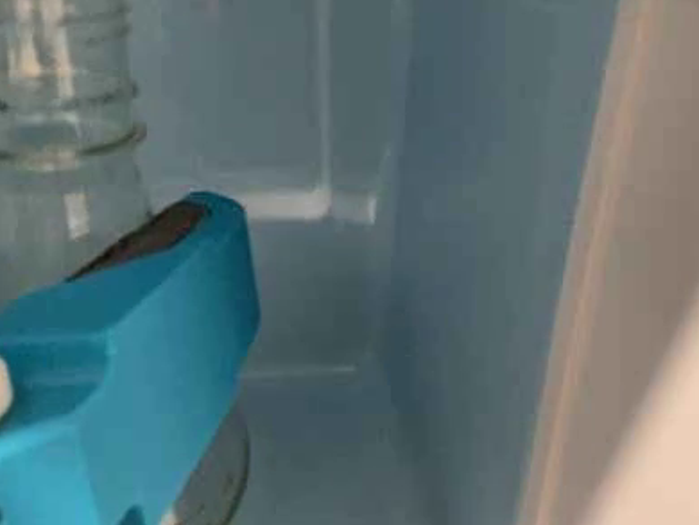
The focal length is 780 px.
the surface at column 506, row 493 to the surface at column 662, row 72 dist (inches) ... 3.3
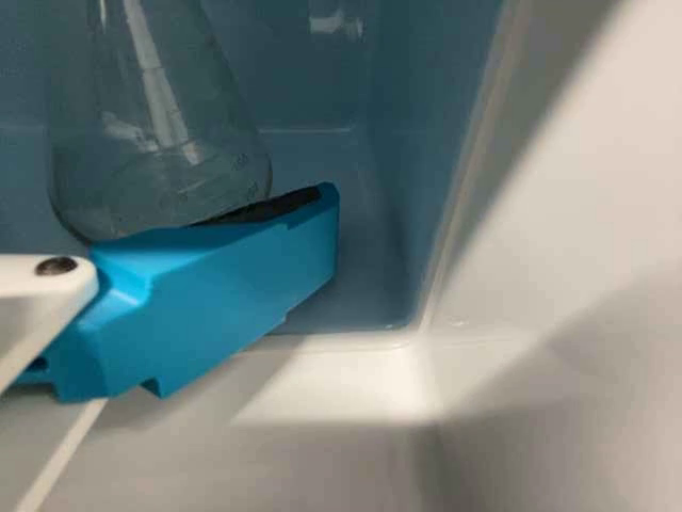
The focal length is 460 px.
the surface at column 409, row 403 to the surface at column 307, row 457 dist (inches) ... 1.3
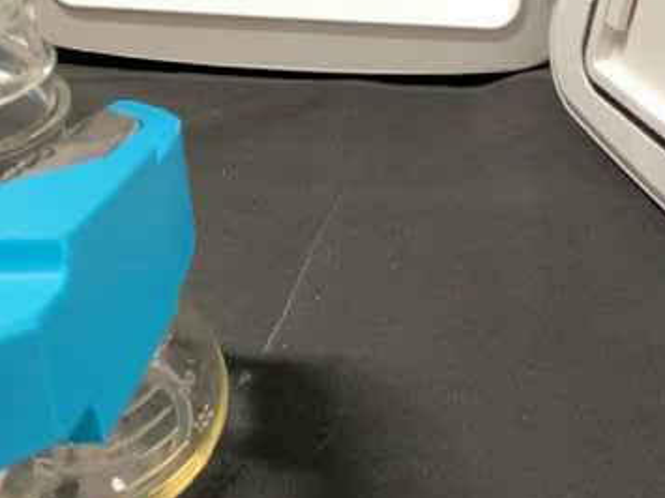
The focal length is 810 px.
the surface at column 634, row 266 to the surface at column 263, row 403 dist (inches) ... 5.6
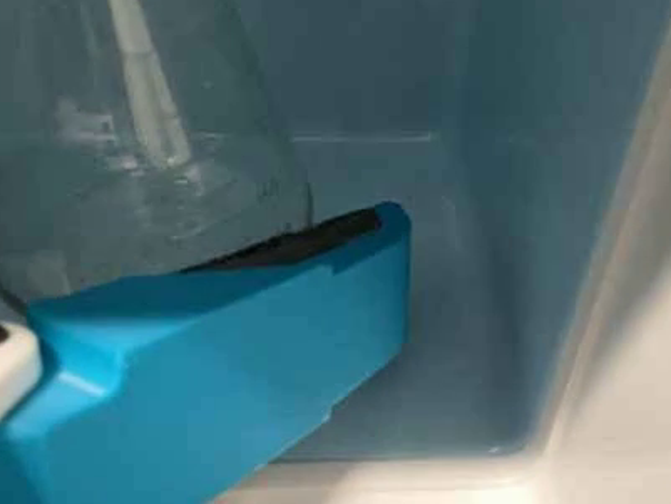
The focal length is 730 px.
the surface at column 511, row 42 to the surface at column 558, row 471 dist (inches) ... 3.8
